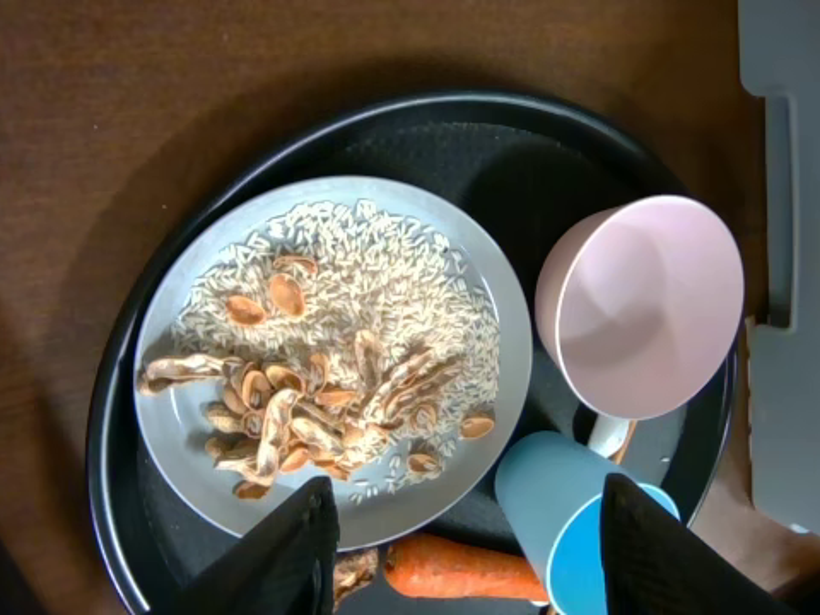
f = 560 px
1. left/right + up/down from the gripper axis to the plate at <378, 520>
left 5.0cm / down 15.8cm
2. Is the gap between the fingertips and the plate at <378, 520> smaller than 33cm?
yes
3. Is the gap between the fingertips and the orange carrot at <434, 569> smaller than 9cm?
no
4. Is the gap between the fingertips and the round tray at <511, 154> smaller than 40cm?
yes
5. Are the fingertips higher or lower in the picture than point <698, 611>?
higher
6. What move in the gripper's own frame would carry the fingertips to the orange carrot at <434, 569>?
left 2.0cm / down 18.2cm / forward 13.2cm
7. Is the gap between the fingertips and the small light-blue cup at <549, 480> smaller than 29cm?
yes
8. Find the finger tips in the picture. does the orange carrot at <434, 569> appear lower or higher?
lower
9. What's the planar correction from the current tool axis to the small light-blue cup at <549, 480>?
right 3.9cm / down 13.0cm
